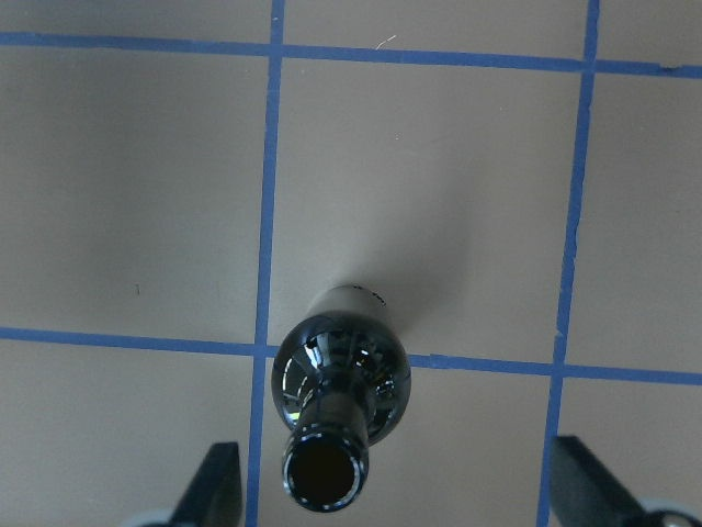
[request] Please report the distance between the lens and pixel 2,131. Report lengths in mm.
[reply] Its depth is about 404 millimetres.
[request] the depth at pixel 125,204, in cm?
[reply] Somewhere near 40.6 centimetres.
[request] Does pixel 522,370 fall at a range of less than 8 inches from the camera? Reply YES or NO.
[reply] NO
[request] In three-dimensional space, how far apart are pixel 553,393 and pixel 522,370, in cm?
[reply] Straight line: 3.1 centimetres.
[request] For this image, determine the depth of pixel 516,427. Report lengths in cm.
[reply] It's 41.1 centimetres away.
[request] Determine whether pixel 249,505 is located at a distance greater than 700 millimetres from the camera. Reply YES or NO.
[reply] NO
